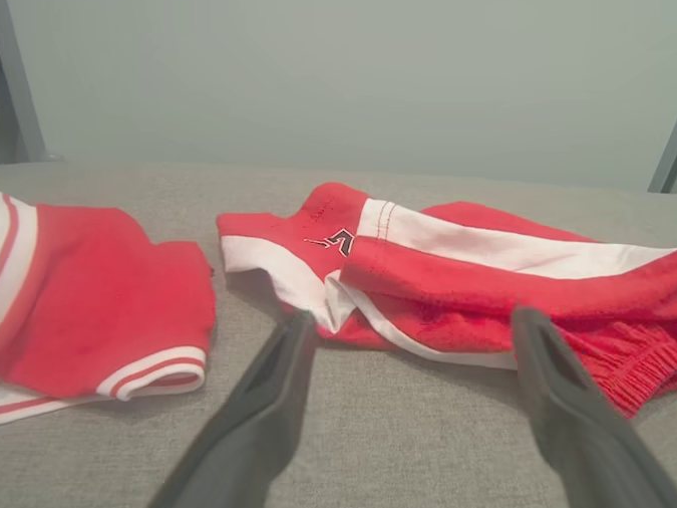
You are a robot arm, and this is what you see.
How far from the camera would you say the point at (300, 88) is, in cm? 67.9
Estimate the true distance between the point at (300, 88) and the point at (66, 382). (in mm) 529
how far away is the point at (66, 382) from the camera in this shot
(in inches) 9.2
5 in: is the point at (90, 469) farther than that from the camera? Yep.
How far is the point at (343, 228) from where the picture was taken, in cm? 31.4
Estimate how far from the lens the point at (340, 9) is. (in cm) 61.8
